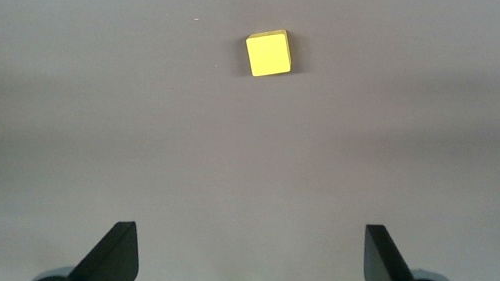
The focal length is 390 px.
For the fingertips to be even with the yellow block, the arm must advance 33.9 centimetres.
